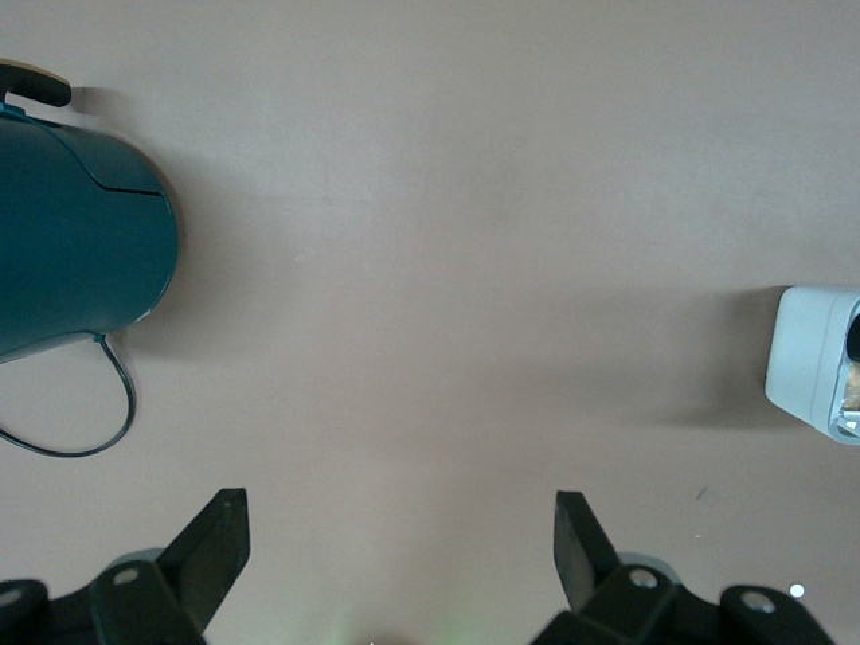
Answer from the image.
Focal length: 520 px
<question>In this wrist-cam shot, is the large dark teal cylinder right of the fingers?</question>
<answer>No</answer>
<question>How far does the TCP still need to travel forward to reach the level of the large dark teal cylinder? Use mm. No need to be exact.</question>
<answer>Still 302mm.</answer>
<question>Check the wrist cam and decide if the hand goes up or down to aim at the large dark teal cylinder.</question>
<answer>Looks like up.</answer>
